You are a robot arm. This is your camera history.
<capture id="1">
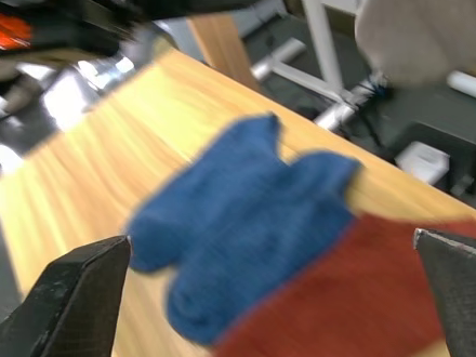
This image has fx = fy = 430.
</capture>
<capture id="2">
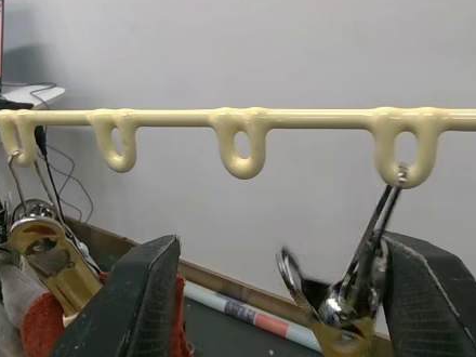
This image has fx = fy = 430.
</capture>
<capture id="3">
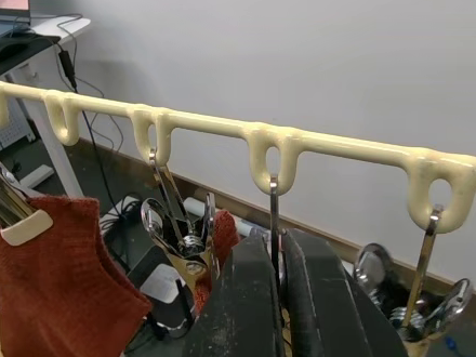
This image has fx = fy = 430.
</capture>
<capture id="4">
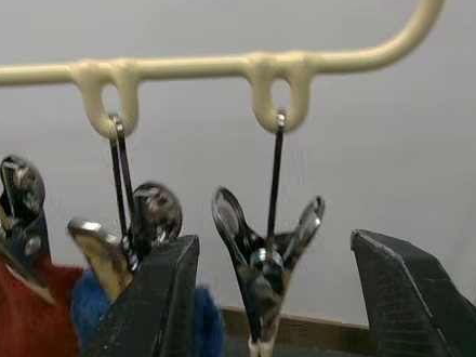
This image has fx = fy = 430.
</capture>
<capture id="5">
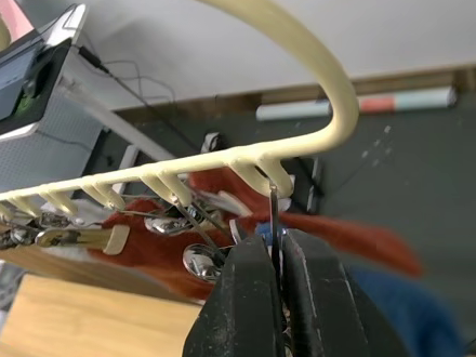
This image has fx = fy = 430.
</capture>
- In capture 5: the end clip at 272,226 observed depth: 0.10 m
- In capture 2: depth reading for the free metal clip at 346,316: 0.10 m
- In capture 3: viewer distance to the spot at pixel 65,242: 0.21 m
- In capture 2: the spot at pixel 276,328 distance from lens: 1.06 m
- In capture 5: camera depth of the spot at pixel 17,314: 0.61 m
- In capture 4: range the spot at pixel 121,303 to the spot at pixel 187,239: 0.03 m
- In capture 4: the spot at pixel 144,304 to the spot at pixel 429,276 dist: 0.05 m
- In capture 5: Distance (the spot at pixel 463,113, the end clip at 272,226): 1.13 m
